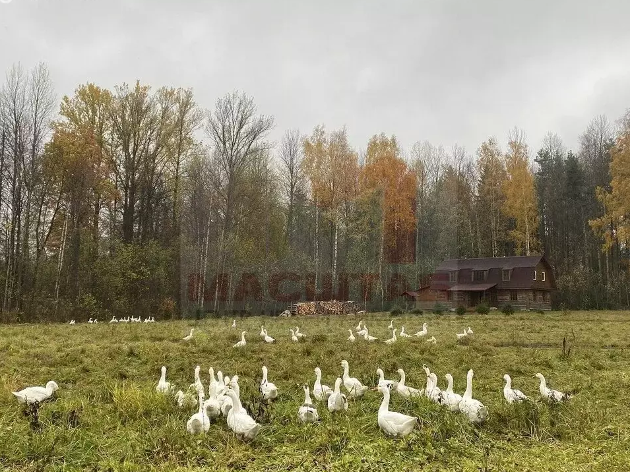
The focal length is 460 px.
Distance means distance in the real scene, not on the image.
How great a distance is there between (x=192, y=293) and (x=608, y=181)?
4007 cm

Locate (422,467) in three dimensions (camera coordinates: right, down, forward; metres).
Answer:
(1.16, 2.50, 4.99)

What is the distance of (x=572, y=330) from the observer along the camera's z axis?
60.6ft

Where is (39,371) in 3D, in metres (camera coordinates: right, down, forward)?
(-5.62, 2.77, 9.41)

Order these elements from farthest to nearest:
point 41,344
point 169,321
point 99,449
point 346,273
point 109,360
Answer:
point 346,273
point 169,321
point 41,344
point 109,360
point 99,449

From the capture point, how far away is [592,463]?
4.98 meters

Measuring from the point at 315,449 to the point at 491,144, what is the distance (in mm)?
47613

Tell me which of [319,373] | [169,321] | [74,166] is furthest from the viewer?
[74,166]

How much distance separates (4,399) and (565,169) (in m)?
52.4

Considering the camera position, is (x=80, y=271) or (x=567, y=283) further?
(x=567, y=283)

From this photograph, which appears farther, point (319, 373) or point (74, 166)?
point (74, 166)

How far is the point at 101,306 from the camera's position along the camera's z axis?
29.3 meters

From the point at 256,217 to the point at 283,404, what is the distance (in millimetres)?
30684

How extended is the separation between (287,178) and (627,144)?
27.7 metres

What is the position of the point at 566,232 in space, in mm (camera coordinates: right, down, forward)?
(25813, -374, 47499)

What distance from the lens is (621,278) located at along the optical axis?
131ft

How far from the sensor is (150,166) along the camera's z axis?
35.2 metres

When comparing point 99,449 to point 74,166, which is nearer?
point 99,449

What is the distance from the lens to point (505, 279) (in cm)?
3900

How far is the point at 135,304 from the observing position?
2984 cm

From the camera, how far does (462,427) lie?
5.93 metres

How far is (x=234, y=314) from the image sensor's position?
99.4ft

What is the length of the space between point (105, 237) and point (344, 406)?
99.3ft
